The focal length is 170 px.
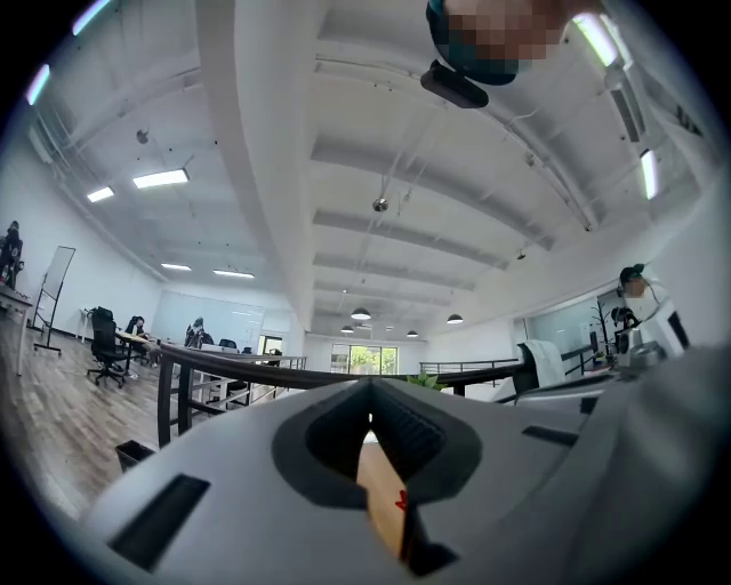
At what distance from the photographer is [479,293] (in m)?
5.211

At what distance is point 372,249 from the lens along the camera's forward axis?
4104mm

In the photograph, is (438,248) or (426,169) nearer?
(426,169)

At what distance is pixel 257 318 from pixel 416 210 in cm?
503.3

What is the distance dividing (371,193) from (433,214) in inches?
47.98

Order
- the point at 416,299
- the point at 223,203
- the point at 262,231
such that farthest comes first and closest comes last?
the point at 416,299 → the point at 223,203 → the point at 262,231

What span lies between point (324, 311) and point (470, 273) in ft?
17.151

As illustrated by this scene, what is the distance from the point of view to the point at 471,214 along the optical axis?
2788 mm

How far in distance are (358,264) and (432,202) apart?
249.7cm

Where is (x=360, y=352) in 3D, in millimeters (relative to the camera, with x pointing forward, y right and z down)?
(6215, -200, 2242)

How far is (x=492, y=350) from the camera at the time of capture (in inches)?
186.34

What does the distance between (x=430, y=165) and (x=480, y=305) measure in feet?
15.640

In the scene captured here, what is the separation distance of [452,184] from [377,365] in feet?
19.731

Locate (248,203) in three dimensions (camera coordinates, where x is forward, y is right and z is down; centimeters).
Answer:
(108.7, -89.7, -67.8)

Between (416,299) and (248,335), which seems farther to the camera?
(416,299)

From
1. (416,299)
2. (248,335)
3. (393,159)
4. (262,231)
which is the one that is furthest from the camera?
(416,299)

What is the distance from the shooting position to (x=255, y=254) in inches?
172.08

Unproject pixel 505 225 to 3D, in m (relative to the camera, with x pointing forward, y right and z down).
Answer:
(2.625, 2.642, -1.265)

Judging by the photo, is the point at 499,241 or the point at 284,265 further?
the point at 499,241

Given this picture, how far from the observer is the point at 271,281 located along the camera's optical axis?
489.0 cm

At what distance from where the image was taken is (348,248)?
161.98 inches

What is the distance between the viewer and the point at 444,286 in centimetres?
507.9

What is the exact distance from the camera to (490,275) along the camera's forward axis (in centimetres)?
477.3
